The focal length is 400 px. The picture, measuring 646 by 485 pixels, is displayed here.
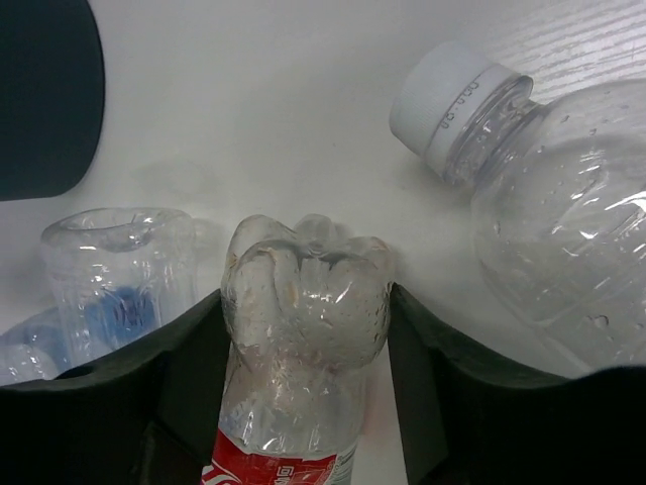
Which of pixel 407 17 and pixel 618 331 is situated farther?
pixel 407 17

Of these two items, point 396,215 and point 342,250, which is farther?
point 396,215

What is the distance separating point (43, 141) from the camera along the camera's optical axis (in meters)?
0.23

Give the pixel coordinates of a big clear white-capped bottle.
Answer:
(565, 232)

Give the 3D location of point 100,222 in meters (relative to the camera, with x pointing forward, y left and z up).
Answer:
(0.175, 0.099, 0.010)

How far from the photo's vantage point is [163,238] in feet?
0.60

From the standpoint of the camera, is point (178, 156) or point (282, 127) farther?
point (178, 156)

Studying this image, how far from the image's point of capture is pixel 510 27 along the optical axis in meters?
0.13

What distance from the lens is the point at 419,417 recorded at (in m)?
0.09

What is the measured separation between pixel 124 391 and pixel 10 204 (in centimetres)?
36.9

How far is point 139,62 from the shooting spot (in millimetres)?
228

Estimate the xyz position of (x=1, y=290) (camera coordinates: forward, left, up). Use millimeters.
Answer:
(374, 307, -43)

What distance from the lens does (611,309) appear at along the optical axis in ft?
0.41

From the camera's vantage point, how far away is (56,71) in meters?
0.22

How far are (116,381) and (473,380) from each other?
59mm

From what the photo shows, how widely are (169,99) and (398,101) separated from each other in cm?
15.8

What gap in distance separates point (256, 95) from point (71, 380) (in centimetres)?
15.2

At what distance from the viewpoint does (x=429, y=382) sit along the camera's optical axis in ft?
0.28
